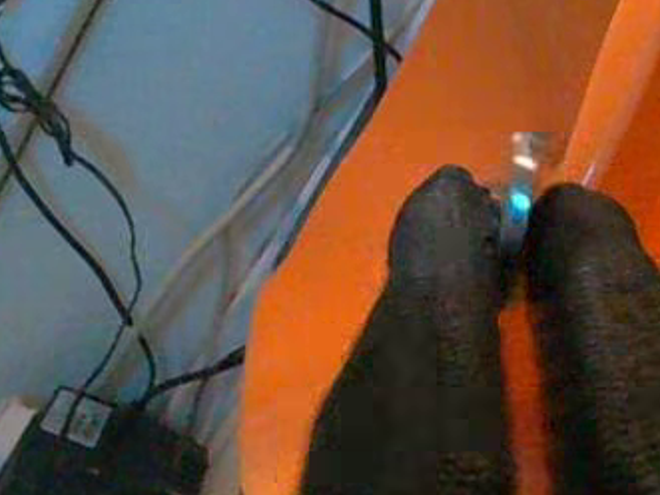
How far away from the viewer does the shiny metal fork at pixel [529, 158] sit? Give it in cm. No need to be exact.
9cm
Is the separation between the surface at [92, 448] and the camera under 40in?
yes
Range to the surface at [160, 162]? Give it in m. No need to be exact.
0.52m
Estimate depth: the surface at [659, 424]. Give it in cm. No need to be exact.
6cm
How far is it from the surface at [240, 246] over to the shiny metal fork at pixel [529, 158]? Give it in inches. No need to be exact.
18in
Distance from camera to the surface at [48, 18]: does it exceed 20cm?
yes
